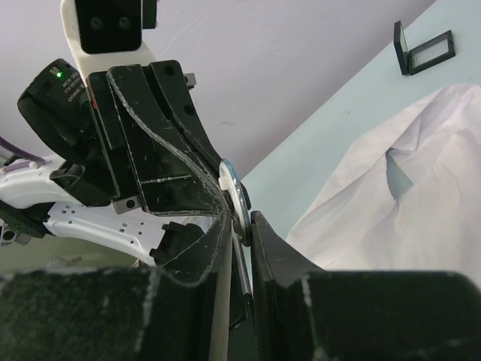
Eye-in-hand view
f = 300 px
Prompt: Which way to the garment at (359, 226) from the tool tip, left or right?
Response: right

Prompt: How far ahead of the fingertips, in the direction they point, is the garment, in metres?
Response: about 0.121 m

